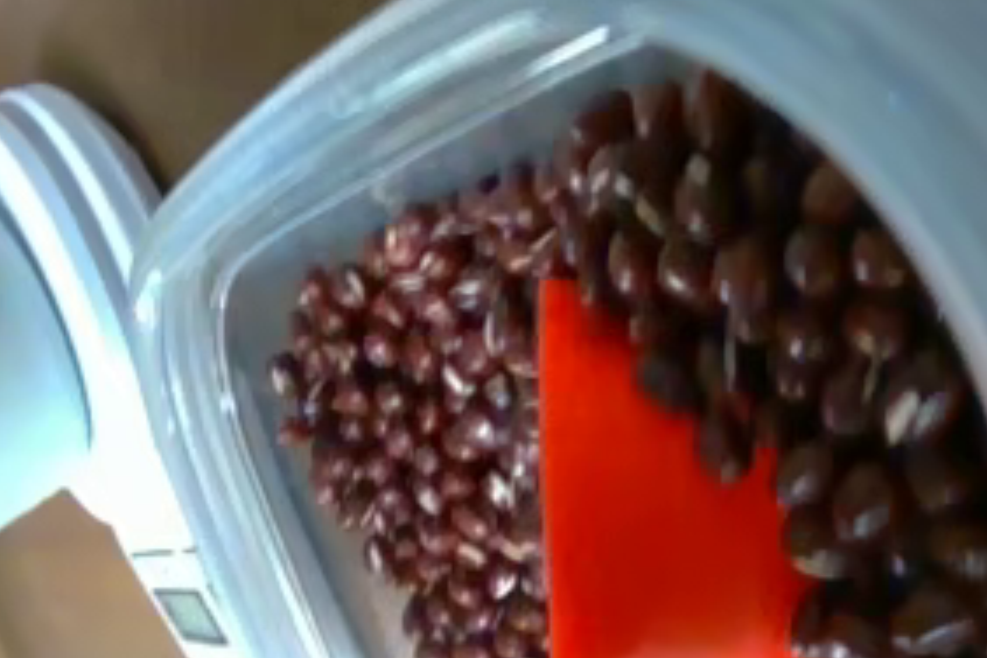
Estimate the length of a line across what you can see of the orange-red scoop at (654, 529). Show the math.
Real size ≈ 2.2 cm
Endpoints: (546, 534), (777, 524)
Size in the image = √((777 − 546)² + (534 − 524)²) = 231 px
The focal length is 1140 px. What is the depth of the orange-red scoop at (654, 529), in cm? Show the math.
Depth = focal length × real size ÷ size in the image = 1140 × 2.2 ÷ 231 = 10.9 cm
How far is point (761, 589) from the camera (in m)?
0.110
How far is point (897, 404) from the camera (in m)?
0.094
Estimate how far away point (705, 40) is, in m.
0.071
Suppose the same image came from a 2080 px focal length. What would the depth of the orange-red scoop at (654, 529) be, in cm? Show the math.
Depth = focal length × real size ÷ size in the image = 2080 × 2.2 ÷ 231 = 19.8 cm
